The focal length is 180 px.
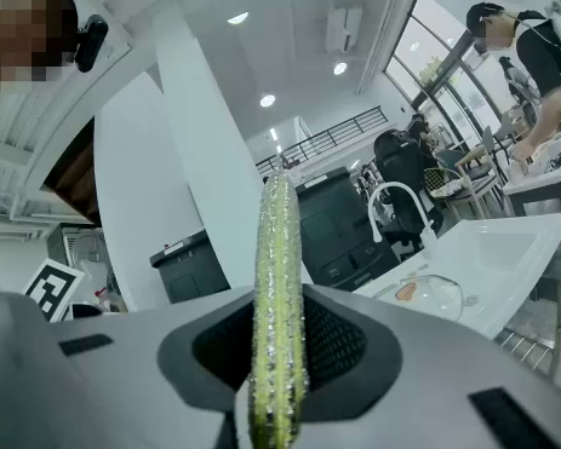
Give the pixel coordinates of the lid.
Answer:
[433,292]

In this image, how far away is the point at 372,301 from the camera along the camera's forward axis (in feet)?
0.255

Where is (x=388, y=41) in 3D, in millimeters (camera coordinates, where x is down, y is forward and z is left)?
(-5223, 3220, -3212)

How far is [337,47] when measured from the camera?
3664 millimetres

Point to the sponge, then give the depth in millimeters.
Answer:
(279, 278), 79 millimeters

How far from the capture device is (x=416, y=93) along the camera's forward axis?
3.961 meters

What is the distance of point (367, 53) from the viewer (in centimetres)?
382.7

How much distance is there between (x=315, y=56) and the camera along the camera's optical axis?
3.951 m

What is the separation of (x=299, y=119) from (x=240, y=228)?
21.300ft

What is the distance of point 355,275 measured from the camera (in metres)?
0.926

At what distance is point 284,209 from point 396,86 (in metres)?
7.349

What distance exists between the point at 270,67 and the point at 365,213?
17.787ft

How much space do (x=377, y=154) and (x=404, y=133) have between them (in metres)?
0.306

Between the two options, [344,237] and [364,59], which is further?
[364,59]

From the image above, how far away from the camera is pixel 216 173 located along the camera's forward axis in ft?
1.886

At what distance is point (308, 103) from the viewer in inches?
221.50

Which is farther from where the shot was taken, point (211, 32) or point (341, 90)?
point (341, 90)

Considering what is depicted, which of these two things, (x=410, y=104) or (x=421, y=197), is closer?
(x=421, y=197)

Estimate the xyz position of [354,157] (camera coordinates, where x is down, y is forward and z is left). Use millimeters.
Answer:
(-2215, 5633, -2525)
